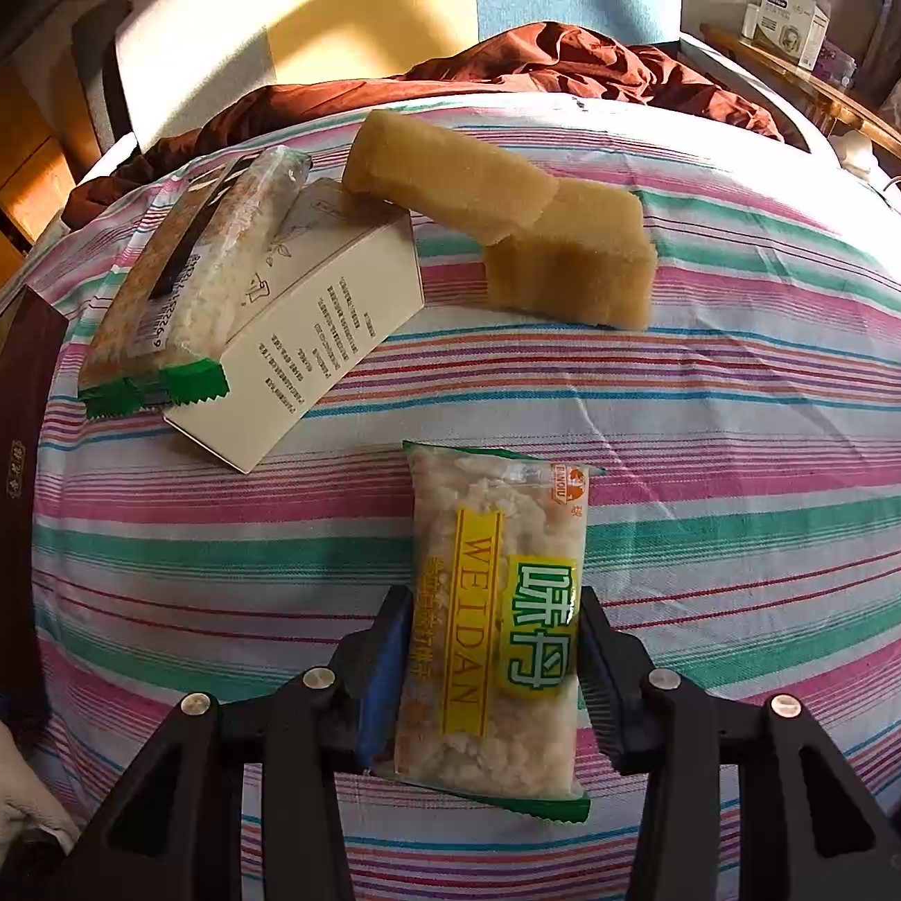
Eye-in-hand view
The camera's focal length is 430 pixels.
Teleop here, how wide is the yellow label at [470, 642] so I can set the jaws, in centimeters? approx. 1.1 cm
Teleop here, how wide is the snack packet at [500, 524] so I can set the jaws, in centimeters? approx. 4.1 cm
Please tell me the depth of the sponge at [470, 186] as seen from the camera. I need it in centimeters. approx. 9.2 cm
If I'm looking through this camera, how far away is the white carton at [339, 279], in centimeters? approx. 11.2 cm
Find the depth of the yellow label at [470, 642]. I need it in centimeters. approx. 10.0 cm
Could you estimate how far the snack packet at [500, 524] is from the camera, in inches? approx. 4.3 in
